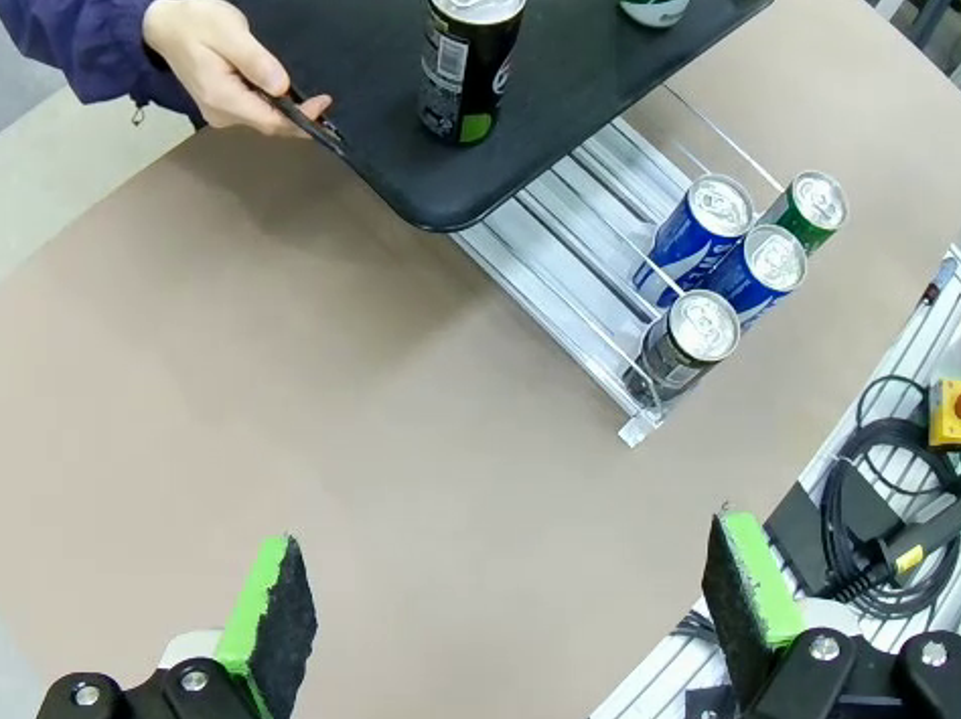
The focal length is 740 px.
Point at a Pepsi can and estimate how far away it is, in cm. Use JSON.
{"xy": [710, 219], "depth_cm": 49.1}
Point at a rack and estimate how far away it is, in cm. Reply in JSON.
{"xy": [566, 242], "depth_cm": 62.8}
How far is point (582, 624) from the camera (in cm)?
52.6
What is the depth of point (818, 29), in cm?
77.9
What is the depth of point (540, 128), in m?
0.487
